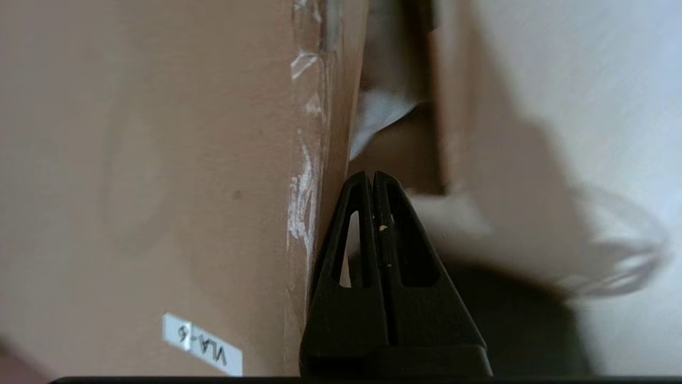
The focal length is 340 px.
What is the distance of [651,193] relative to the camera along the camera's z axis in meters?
0.340

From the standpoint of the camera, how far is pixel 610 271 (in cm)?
43.2

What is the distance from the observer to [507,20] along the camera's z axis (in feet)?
0.910

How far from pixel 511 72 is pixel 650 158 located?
15.3 cm

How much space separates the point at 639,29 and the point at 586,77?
1.76 inches

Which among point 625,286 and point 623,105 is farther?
point 625,286

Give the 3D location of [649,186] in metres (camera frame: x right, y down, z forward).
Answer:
(0.301, -0.006, 0.335)

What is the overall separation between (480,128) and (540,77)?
2.78 inches

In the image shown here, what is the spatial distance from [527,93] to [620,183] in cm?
14.3

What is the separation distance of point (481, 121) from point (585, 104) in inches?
3.41

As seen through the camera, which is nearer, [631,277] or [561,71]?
[561,71]

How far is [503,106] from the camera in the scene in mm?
327

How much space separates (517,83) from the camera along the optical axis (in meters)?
0.309

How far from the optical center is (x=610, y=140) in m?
0.316

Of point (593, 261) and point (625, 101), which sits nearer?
point (625, 101)

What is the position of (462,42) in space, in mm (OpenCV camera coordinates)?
(106, -134, 305)

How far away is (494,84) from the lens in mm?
315

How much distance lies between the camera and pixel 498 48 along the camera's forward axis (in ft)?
0.968

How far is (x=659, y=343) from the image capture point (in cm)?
50.2

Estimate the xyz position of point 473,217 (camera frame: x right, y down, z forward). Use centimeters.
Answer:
(15.7, 2.9, 41.4)

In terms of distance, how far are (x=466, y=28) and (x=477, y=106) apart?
0.241ft
